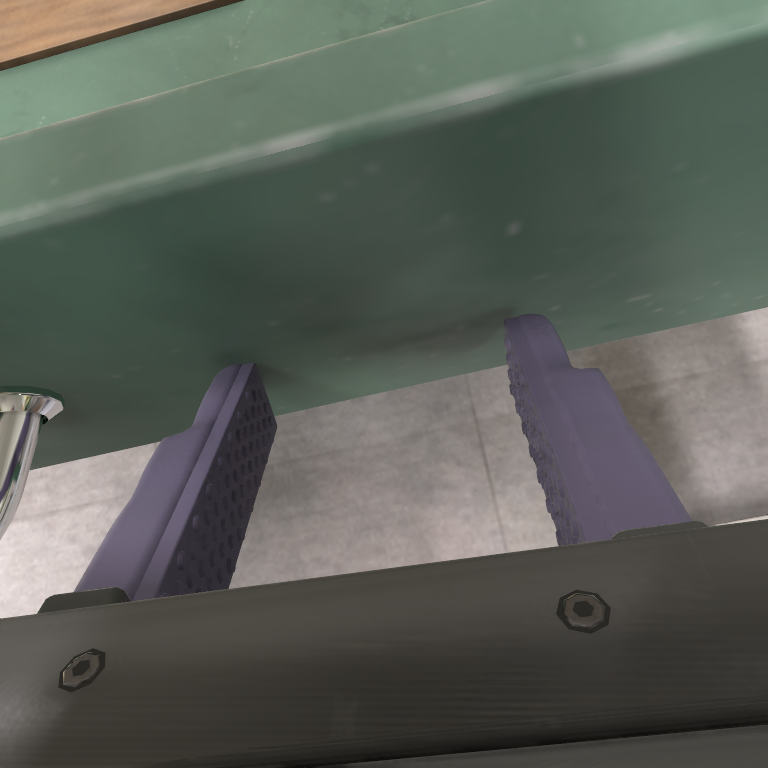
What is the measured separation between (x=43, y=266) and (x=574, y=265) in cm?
10.3

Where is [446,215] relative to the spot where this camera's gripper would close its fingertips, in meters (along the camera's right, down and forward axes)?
(0.011, -0.027, -0.047)

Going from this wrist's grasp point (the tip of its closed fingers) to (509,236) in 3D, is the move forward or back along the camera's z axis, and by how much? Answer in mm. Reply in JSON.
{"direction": "back", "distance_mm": 36}

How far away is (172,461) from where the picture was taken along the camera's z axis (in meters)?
0.117

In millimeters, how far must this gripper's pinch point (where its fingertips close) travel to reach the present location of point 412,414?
809

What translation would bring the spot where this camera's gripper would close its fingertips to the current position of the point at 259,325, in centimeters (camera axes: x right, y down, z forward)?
(-2.7, -1.1, -1.9)

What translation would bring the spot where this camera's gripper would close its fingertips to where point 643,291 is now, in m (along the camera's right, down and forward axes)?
(0.065, -0.021, 0.001)

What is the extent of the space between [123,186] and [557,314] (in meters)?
0.109

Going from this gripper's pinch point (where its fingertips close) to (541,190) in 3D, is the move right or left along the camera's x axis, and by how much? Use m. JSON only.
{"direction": "right", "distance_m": 0.027}

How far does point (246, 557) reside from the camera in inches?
36.86

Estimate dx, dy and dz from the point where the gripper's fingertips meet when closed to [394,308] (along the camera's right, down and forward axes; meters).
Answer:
(0.002, -0.015, -0.015)

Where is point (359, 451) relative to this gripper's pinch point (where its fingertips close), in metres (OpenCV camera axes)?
(-0.039, 0.108, 0.803)

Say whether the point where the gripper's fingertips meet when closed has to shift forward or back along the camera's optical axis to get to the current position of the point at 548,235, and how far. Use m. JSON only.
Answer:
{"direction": "back", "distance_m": 0.034}

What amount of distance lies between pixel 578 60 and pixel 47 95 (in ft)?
0.809

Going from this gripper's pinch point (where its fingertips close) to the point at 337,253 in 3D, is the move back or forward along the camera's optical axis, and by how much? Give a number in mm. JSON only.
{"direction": "back", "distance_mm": 41}

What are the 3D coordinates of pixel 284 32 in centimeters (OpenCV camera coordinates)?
(-3.9, -13.7, 23.8)

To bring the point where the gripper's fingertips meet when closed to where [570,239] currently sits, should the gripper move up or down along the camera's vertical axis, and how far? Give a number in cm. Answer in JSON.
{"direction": "up", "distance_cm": 2.7}

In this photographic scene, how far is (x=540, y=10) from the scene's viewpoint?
0.275 ft

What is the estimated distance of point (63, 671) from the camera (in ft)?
0.206

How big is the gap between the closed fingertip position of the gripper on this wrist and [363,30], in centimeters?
15.4
